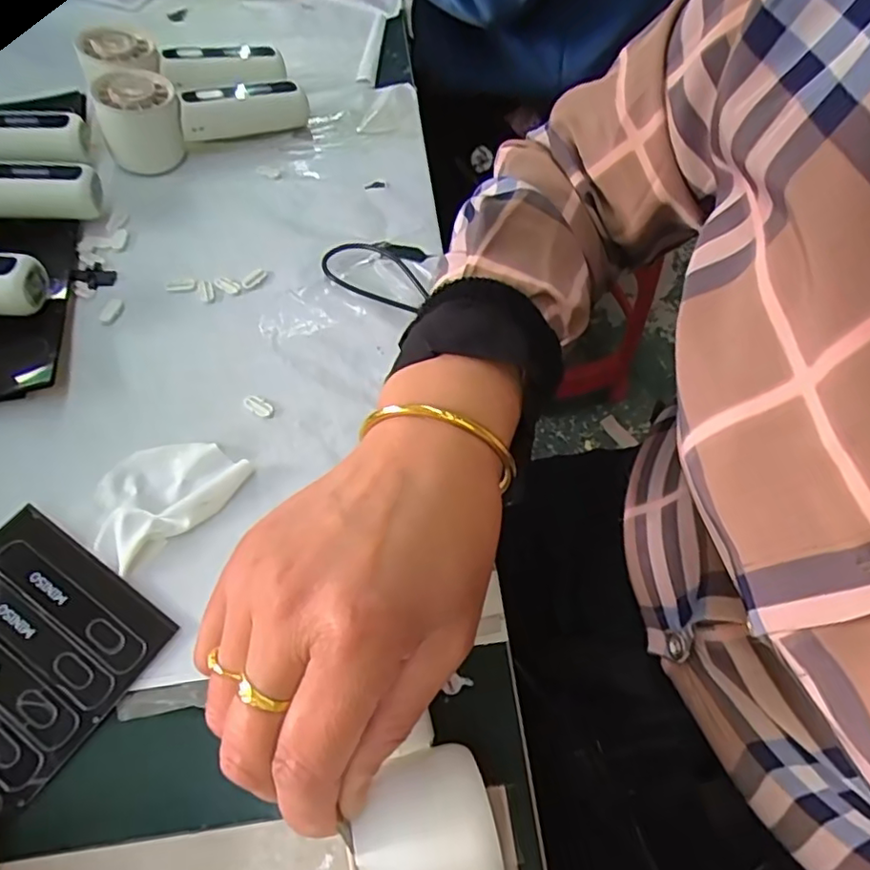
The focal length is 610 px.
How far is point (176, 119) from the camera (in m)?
0.46
